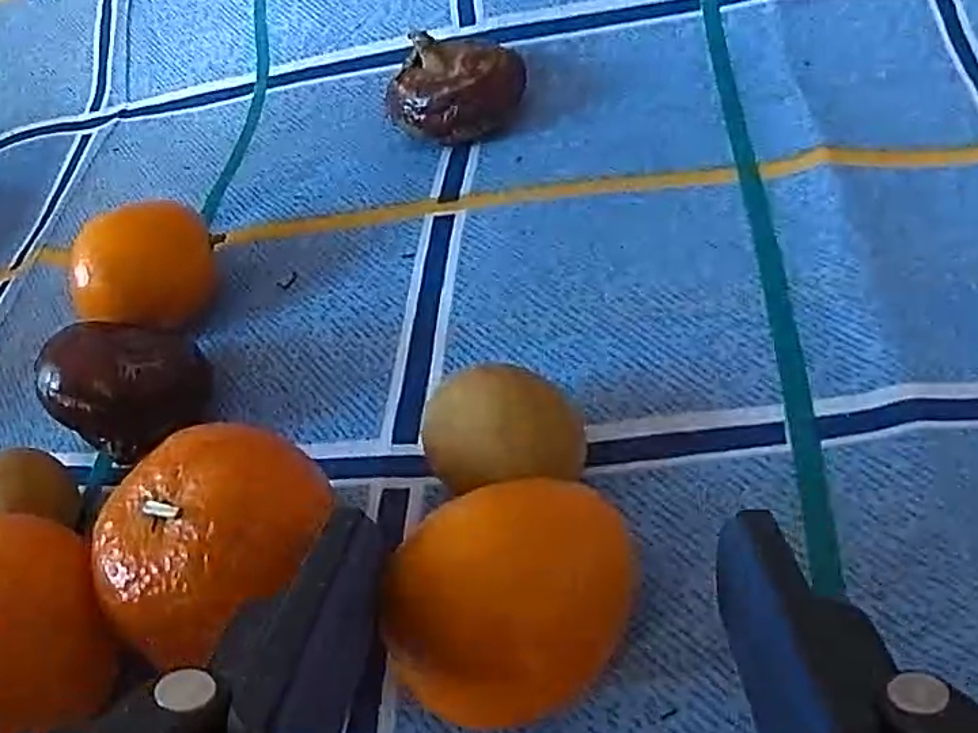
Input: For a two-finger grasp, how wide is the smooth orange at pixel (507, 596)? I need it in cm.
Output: Approximately 3.9 centimetres.
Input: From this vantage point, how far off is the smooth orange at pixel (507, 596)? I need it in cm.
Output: Its depth is about 11.0 centimetres.
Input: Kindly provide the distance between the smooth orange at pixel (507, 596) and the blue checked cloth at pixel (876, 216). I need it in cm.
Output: Best guess: 13.0 centimetres.
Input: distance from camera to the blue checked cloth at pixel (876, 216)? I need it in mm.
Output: About 187 millimetres.
